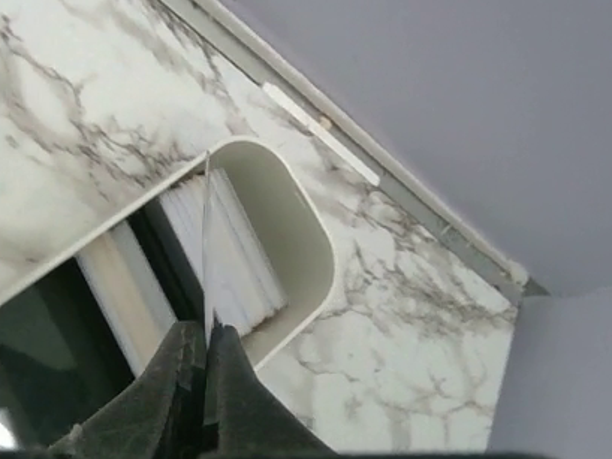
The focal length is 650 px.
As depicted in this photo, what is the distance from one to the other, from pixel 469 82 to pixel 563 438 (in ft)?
0.95

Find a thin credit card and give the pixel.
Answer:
(207, 238)

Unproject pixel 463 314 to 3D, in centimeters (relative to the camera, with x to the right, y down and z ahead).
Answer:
(12.5, 6.9, 53.9)

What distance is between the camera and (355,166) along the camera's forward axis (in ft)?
1.65

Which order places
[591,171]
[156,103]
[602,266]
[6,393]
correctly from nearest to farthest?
[6,393]
[156,103]
[591,171]
[602,266]

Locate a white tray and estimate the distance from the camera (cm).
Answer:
[308,225], 35.5 cm

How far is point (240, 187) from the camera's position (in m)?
0.35

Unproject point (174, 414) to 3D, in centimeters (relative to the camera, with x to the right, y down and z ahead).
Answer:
(-1.9, 2.6, 8.9)

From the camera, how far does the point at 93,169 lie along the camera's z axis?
35.9 cm

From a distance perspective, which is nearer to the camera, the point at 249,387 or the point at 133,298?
the point at 249,387

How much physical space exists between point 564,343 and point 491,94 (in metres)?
0.25

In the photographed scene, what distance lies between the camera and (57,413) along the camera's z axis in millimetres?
315

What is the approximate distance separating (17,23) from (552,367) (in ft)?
1.61

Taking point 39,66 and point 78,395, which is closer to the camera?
point 78,395

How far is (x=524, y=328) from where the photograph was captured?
59.2 cm

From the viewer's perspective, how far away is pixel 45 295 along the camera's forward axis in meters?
0.32

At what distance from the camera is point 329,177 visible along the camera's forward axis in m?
0.47

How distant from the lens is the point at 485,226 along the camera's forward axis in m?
0.57

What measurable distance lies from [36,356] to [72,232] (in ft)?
0.23
